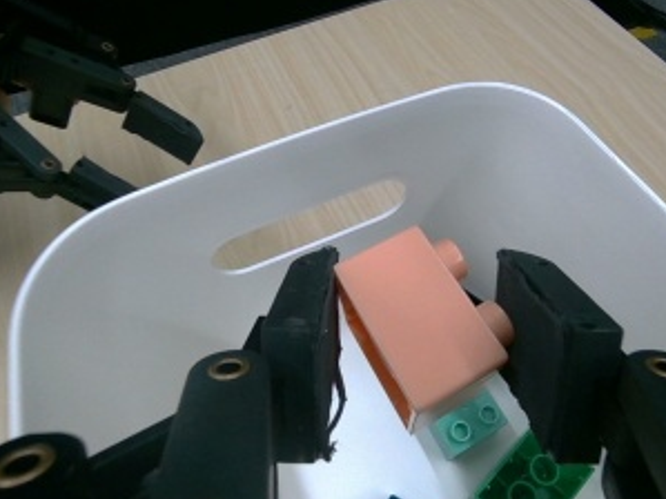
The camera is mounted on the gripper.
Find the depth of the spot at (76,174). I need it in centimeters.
21.6
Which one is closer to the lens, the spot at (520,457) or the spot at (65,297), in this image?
spot at (65,297)
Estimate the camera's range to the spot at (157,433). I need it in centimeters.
6.8
